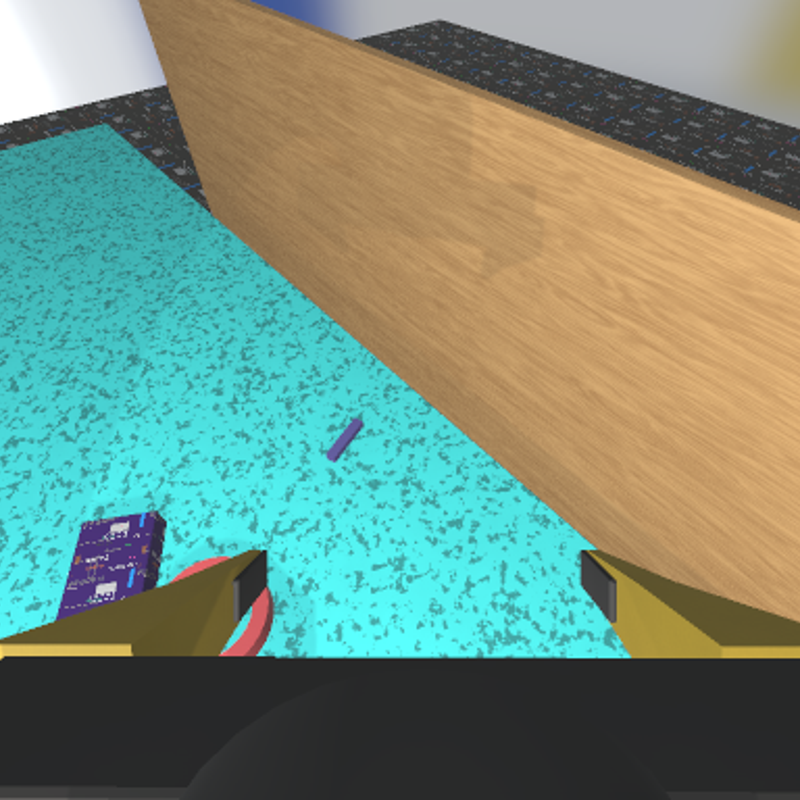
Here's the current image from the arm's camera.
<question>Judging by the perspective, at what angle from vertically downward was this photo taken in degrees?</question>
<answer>39</answer>
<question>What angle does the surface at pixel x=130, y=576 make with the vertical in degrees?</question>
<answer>90</answer>
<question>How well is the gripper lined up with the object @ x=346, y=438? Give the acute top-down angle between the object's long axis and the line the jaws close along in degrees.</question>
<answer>61</answer>
